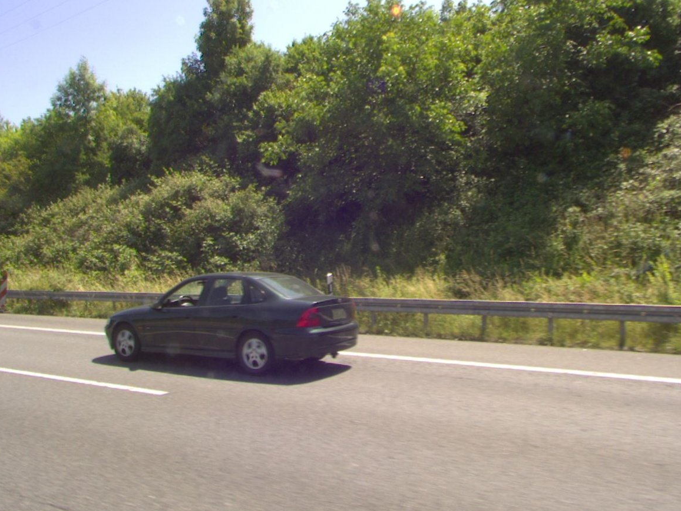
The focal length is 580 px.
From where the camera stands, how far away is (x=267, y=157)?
24.3 metres

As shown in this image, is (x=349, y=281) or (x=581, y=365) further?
(x=349, y=281)

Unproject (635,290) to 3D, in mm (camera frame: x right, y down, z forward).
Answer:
(6630, 750, 13182)

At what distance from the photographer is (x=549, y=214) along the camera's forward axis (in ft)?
54.3

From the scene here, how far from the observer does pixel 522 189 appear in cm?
1871

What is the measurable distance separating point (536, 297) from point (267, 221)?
10675 millimetres

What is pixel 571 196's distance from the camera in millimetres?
17010

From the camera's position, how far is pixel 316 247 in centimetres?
2063

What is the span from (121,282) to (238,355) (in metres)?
14.1

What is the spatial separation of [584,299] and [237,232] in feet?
42.8

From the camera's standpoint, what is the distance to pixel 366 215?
1916cm

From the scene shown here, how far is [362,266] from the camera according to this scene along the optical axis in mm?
18750

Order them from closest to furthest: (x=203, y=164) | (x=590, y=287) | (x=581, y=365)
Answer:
1. (x=581, y=365)
2. (x=590, y=287)
3. (x=203, y=164)

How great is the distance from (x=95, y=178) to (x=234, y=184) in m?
14.7

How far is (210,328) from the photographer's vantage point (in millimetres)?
8363

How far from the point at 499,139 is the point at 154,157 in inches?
767

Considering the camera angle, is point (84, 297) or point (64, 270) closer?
point (84, 297)

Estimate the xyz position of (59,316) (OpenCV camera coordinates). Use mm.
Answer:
(-9087, 1876, 18393)

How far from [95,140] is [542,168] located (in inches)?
1049

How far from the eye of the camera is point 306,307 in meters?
7.81

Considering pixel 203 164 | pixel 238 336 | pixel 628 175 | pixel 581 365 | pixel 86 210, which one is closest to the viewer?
pixel 238 336

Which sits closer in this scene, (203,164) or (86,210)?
(203,164)

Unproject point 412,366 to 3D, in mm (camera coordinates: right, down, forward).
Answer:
(1106, 1655, 8944)
